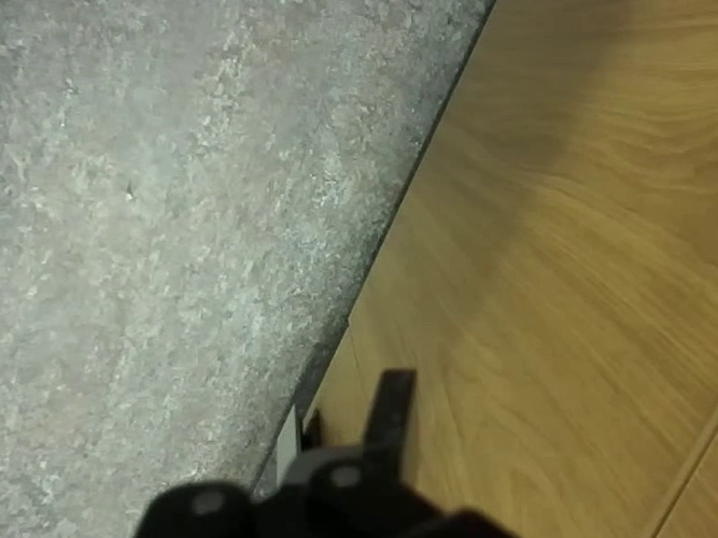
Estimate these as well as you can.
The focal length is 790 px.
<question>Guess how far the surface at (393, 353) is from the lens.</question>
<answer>Estimated at 63.7 centimetres.</answer>
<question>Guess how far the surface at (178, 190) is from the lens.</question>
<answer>Estimated at 90.0 centimetres.</answer>
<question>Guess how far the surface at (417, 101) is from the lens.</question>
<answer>Estimated at 89.0 centimetres.</answer>
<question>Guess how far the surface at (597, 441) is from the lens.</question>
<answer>Estimated at 30.5 centimetres.</answer>
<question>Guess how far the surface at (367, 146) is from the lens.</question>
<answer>Estimated at 90.1 centimetres.</answer>
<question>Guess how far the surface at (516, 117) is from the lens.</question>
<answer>Estimated at 55.6 centimetres.</answer>
